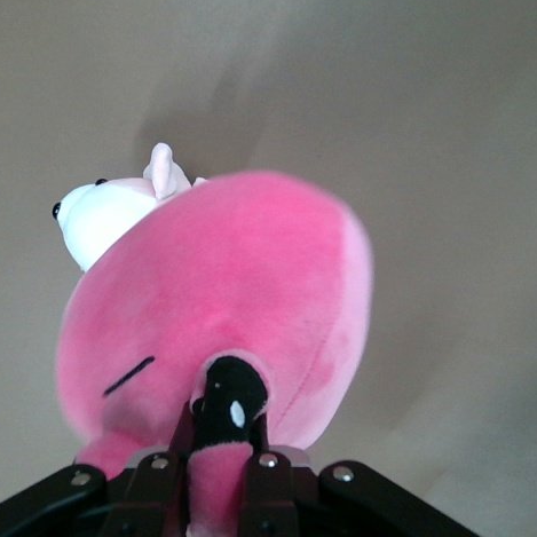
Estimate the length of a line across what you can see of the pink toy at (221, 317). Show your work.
Physical size ≈ 13.9 cm
Opposite edges: (59, 342), (370, 295)
Size in pixels = √((370 - 59)² + (342 - 295)²) = 315 px
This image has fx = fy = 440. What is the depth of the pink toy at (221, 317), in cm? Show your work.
Depth = focal length × physical size / size in pixels = 440 × 13.9 / 315 = 19.4 cm
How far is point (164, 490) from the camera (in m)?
0.10
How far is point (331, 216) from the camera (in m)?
0.20
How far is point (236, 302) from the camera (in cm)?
17.2
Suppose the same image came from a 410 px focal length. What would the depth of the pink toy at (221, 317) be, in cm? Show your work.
Depth = focal length × physical size / size in pixels = 410 × 13.9 / 315 = 18.1 cm
